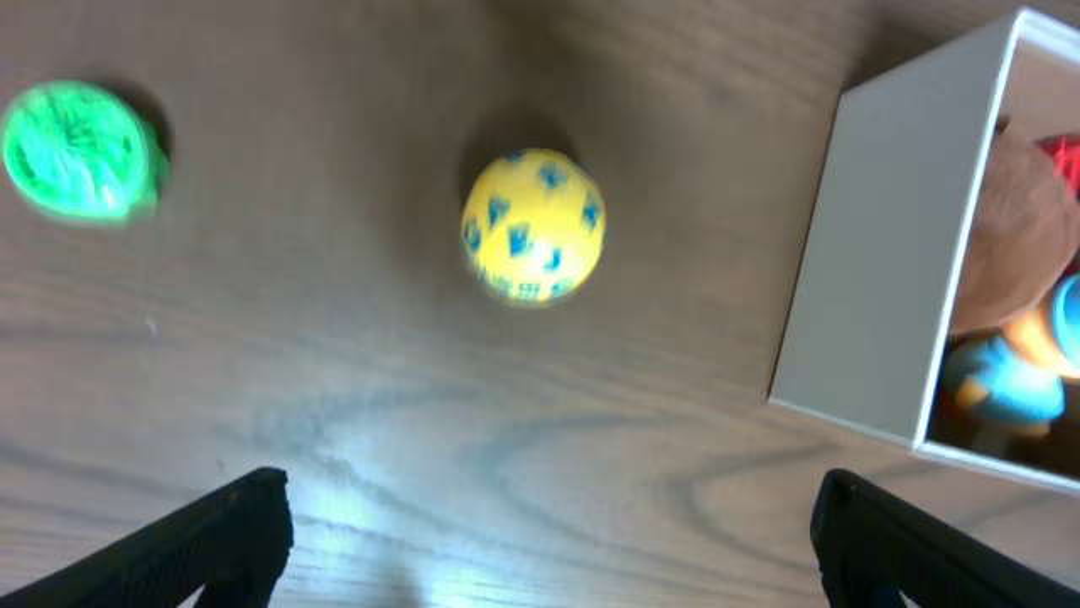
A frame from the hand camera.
- Quick check: width of the ball near (534, 218)? (in centimeters)
- about 6.4cm
